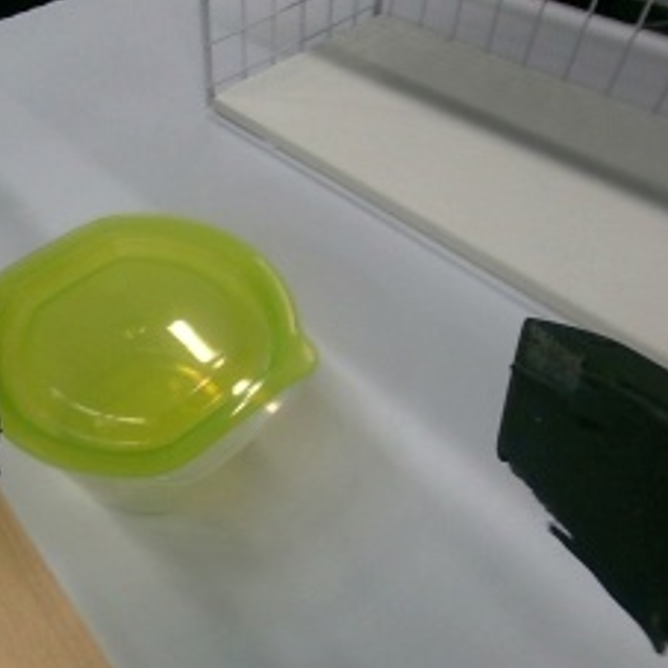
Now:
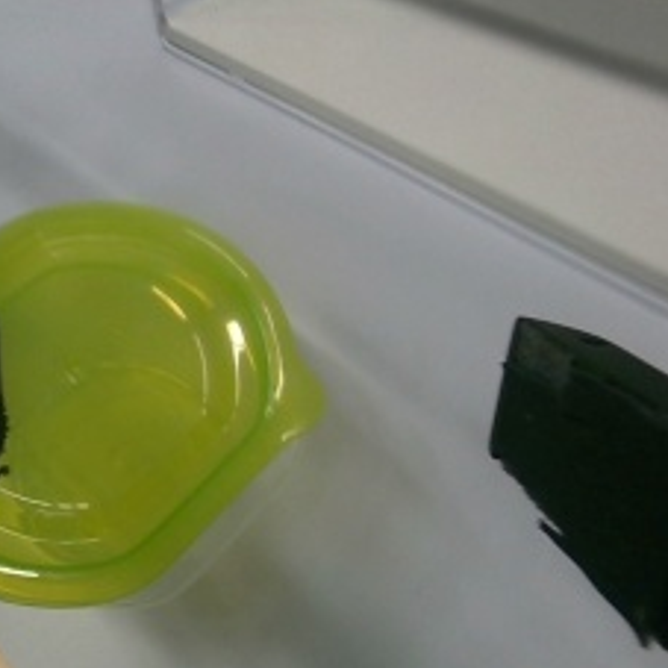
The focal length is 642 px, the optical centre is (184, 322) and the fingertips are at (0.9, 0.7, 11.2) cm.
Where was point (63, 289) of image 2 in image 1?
[126, 276]
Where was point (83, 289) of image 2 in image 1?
[142, 278]
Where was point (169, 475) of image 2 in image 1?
[181, 412]
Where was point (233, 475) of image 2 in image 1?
[234, 411]
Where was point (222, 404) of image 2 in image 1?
[234, 367]
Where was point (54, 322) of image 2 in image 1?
[117, 298]
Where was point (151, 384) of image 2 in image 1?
[183, 350]
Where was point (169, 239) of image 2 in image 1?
[213, 246]
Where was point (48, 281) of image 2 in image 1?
[114, 268]
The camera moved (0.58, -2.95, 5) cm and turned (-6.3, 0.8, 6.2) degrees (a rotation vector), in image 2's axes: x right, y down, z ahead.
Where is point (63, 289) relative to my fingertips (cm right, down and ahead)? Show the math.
Same point in image 1: (126, 276)
Lens distortion: small
With the camera's turn undone = (126, 276) rotated by (6.3, -0.8, -6.2) degrees = (108, 211)
Disparity in y = 211 − 289 = -78 px
Pixels from centre = 211 − 322 = -111 px
Depth = (focal length × move down − pixels from centre × move ahead) / disparity = (642 × (-2.95) − (-111) × 5) / (-78) = (-1893.9 − (-555)) / (-78) = -1338.9 / (-78) = 17.2 cm
Right of the camera = (x − centre x) × depth / focal length = (63 − 184) × 17.2 / 642 = -3.2 cm
Down from the camera = (y − centre y) × depth / focal length = (289 − 322) × 17.2 / 642 = -0.9 cm
Offset = (right, down, depth) − fingertips = (-3.2, -0.9, 17.2) − (0.9, 0.7, 11.2) = (-4.1, -1.6, 6.0) cm
If I closed now, would that point be between the fingertips? no
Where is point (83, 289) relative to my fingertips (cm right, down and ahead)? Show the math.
Same point in image 1: (142, 278)
Lens distortion: small
With the camera's turn undone = (142, 278) rotated by (6.3, -0.8, -6.2) degrees = (124, 212)
Disparity in y = 212 − 289 = -77 px
Pixels from centre = 212 − 322 = -110 px
Depth = (focal length × move down − pixels from centre × move ahead) / disparity = (642 × (-2.95) − (-110) × 5) / (-77) = (-1893.9 − (-550)) / (-77) = -1343.9 / (-77) = 17.5 cm
Right of the camera = (x − centre x) × depth / focal length = (83 − 184) × 17.5 / 642 = -2.8 cm
Down from the camera = (y − centre y) × depth / focal length = (289 − 322) × 17.5 / 642 = -0.9 cm
Offset = (right, down, depth) − fingertips = (-2.8, -0.9, 17.5) − (0.9, 0.7, 11.2) = (-3.7, -1.6, 6.3) cm
If I closed now, would that point be between the fingertips? no
